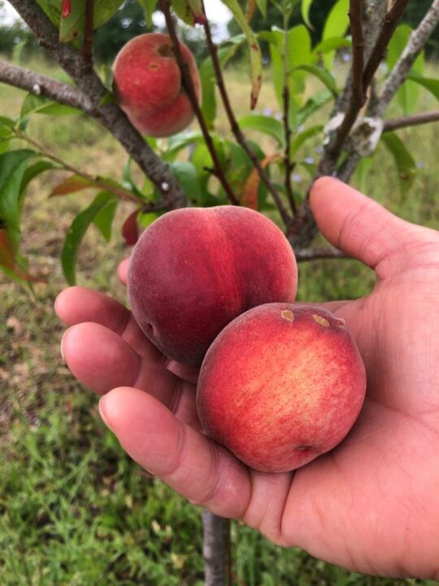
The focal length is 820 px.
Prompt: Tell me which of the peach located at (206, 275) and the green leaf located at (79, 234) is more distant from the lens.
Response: the green leaf

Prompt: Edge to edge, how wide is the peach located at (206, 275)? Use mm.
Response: approx. 53 millimetres

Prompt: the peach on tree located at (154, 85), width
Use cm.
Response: approx. 5.2 centimetres

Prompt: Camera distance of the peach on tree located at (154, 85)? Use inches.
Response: approx. 15.7 inches

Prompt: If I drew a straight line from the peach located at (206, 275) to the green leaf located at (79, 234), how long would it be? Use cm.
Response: approx. 10.2 centimetres

